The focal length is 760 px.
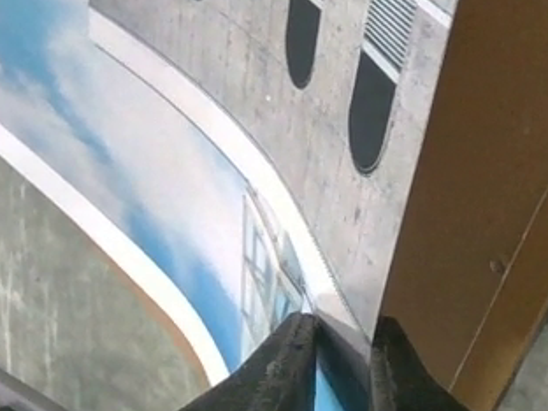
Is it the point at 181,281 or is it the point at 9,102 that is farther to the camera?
the point at 9,102

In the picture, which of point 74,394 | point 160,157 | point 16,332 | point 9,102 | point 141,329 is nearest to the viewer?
point 160,157

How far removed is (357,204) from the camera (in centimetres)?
15.6

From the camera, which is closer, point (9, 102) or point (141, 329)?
point (141, 329)

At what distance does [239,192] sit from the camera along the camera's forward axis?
20.5 centimetres

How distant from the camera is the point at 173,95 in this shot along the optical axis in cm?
22.7

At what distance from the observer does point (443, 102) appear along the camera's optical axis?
0.155 meters

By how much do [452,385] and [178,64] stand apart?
0.380 ft

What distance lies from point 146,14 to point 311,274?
0.103m

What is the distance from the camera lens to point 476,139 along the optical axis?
0.151m

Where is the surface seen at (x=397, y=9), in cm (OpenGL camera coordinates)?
(2.3, 3.7, -14.2)

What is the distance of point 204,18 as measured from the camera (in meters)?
0.203

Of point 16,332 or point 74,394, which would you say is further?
point 16,332

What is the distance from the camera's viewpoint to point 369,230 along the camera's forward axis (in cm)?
15.2

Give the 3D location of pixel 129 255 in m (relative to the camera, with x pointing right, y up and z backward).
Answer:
(-0.051, -0.018, -0.282)

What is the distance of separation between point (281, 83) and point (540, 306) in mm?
77

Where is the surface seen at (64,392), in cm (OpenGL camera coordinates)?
(-9.9, -9.0, -37.7)

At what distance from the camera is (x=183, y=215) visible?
24.0 cm

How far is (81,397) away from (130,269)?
0.107 metres

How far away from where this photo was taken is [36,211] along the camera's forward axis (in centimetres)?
35.1

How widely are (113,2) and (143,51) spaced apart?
0.021 metres

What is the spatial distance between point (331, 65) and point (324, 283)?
0.150 feet

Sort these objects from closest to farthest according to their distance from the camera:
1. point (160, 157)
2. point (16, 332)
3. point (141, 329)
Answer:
point (160, 157) < point (141, 329) < point (16, 332)
